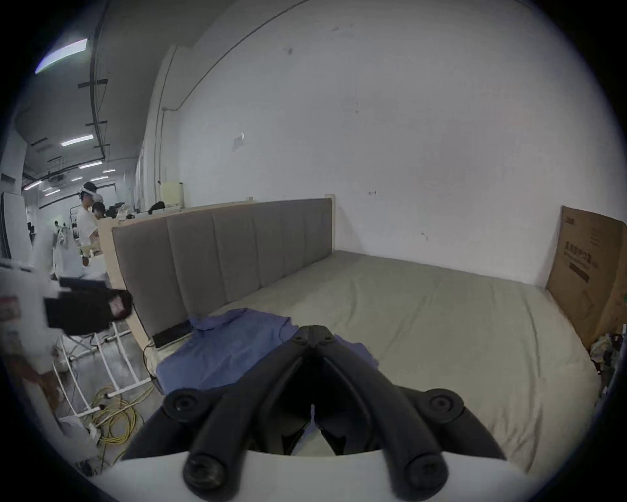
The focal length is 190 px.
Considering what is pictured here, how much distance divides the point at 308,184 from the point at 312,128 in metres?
0.421

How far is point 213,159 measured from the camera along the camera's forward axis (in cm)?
197.1

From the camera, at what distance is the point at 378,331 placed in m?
0.481

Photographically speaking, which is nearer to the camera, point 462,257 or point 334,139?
point 462,257

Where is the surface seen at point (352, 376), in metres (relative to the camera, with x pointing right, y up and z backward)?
(0.016, -0.050, -0.062)

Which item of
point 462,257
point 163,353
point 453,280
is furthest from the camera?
point 462,257

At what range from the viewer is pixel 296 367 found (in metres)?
0.073

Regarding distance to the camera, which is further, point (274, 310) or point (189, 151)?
point (189, 151)

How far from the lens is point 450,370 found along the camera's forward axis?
11.83 inches

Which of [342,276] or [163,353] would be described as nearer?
[163,353]

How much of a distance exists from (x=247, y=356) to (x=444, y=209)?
1.093 m

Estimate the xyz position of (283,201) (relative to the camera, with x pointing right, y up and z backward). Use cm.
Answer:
(-13.4, 22.4, -80.2)

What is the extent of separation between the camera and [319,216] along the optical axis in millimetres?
1048

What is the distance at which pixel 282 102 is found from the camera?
1209 millimetres

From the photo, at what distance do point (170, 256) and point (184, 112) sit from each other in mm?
3999

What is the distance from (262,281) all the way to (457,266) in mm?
1035

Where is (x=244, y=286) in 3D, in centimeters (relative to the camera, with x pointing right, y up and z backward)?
(-27.1, -13.6, -68.5)

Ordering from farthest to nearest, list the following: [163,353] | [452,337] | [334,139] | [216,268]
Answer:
[334,139]
[216,268]
[452,337]
[163,353]

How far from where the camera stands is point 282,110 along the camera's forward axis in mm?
1233

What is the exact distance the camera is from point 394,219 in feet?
3.318

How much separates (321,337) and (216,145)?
255.3 centimetres

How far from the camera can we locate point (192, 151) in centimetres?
231.9

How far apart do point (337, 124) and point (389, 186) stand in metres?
0.548
